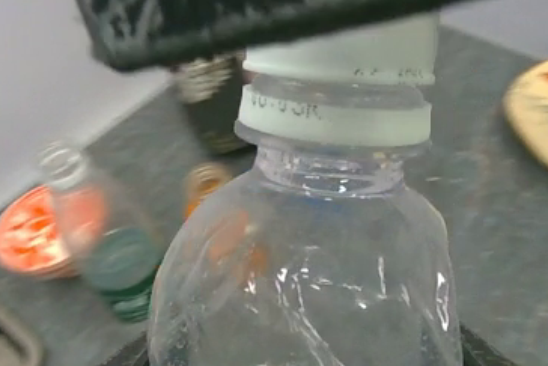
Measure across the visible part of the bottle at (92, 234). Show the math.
Physical size ~ 5.7 cm
Edge pixels: (70, 252), (133, 204)
Size in the image = sqrt((133 - 70)**2 + (252 - 204)**2) = 79 px
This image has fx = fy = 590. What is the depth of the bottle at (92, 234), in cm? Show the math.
Distance from the camera = focal length * physical size / size in the image = 590 * 5.7 / 79 = 42.6 cm
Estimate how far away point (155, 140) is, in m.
0.717
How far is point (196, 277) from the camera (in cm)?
9.7
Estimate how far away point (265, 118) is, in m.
0.088
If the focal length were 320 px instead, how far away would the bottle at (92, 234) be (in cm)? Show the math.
Distance from the camera = focal length * physical size / size in the image = 320 * 5.7 / 79 = 23.1 cm
